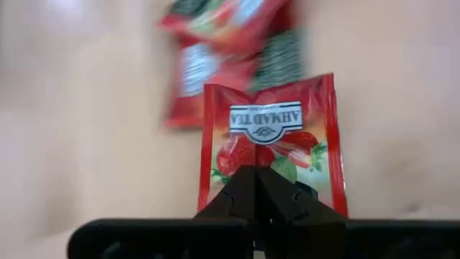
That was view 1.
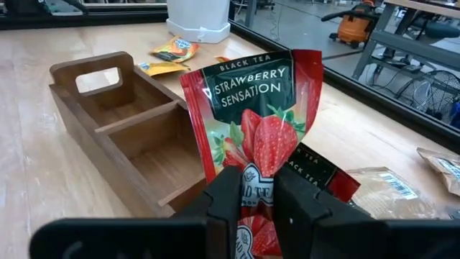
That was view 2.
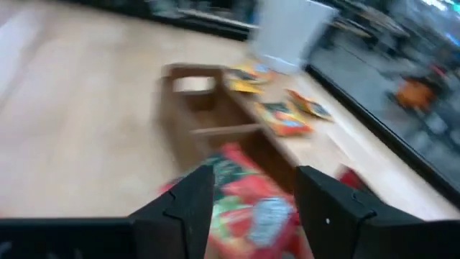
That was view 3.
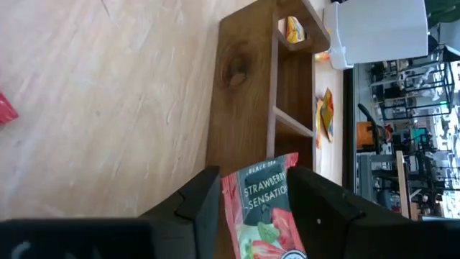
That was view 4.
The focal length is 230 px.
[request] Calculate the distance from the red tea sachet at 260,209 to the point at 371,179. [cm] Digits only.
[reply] 279.6
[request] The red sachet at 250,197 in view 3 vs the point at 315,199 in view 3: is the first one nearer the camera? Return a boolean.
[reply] False
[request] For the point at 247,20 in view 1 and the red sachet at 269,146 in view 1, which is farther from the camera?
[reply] point at 247,20 in view 1
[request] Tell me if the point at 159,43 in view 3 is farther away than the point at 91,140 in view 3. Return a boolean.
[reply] True
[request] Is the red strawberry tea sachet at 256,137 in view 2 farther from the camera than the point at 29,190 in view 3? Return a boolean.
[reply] False
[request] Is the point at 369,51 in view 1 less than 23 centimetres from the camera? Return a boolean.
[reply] True
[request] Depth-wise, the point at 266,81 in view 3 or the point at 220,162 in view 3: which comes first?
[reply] point at 220,162 in view 3
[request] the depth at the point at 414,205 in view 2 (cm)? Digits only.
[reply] 19.4
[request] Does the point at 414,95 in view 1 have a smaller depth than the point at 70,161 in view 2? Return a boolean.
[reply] True
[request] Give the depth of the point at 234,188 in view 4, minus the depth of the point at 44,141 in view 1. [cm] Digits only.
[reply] -3.7
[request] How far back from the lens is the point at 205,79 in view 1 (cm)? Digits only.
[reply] 12.8
